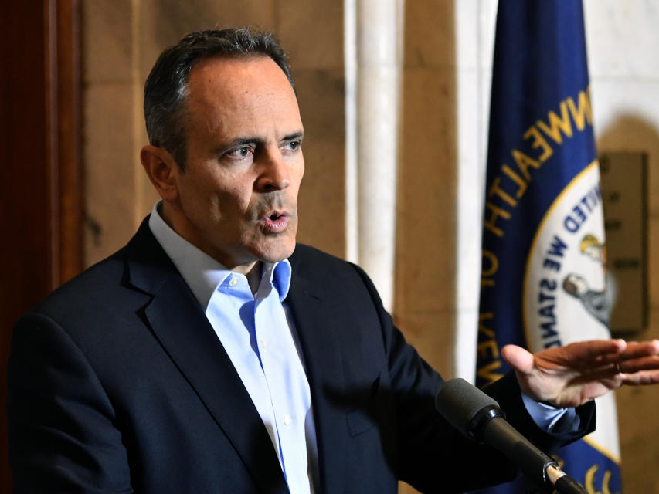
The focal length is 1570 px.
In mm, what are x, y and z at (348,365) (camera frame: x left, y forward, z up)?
(-38, 3246, -246)

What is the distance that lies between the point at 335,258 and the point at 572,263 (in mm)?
1452

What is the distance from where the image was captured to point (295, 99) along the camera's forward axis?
10.2ft

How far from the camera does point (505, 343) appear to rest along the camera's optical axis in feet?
16.5

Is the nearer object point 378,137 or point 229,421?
point 229,421

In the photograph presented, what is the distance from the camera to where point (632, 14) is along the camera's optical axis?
5908mm

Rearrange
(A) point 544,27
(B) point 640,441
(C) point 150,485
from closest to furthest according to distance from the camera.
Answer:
(C) point 150,485 → (A) point 544,27 → (B) point 640,441

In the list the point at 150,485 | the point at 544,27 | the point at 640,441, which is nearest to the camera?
the point at 150,485

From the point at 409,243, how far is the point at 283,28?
90 centimetres

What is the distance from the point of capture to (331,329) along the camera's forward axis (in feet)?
10.8

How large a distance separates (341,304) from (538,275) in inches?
65.3

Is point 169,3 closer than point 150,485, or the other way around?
point 150,485

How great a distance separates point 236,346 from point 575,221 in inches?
86.7

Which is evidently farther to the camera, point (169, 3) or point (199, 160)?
point (169, 3)

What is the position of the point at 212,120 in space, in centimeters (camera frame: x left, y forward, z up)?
(22, 294, 24)

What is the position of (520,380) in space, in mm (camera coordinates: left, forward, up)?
(-366, 2999, -257)

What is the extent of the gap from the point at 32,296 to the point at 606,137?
2.23m

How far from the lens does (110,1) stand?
5256 mm

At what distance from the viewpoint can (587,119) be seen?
5022 millimetres

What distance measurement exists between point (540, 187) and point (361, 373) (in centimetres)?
188

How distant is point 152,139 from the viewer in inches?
124

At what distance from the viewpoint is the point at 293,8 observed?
5285 mm

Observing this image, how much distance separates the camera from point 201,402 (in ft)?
9.09
